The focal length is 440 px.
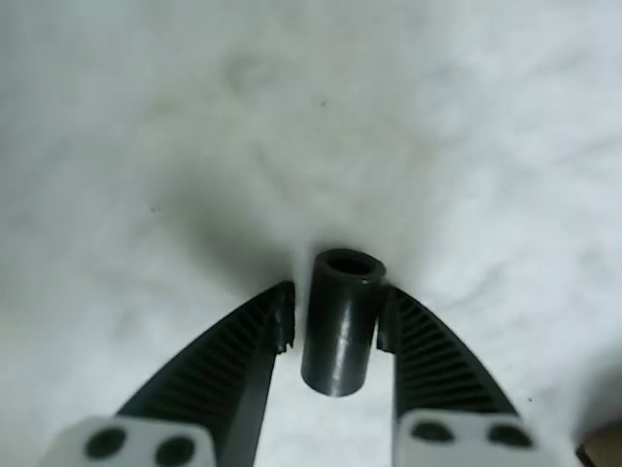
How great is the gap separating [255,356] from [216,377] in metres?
0.011

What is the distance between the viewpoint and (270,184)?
11.7 centimetres

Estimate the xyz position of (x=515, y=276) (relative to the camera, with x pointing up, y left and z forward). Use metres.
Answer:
(-0.012, -0.057, 0.128)

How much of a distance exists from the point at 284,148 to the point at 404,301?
5.2 cm

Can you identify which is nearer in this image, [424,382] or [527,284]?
[424,382]

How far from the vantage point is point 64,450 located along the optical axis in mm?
73

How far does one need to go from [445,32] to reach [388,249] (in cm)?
5.7

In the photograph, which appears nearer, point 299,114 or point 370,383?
point 299,114

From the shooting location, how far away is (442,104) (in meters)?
0.108

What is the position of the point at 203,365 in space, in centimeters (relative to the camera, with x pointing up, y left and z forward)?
(-2.9, 2.6, 9.7)

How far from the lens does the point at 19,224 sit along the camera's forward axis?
0.122 m

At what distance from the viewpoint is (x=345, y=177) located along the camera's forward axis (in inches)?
4.56

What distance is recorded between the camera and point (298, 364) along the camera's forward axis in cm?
15.2

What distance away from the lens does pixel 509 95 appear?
107mm

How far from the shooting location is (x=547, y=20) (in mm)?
100

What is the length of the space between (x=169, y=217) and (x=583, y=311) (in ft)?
0.408

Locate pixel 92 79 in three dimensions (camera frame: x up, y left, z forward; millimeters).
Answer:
(37, 54, 105)

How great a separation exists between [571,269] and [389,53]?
8.1 centimetres

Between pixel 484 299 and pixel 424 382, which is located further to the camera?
pixel 484 299

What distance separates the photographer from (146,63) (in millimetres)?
104
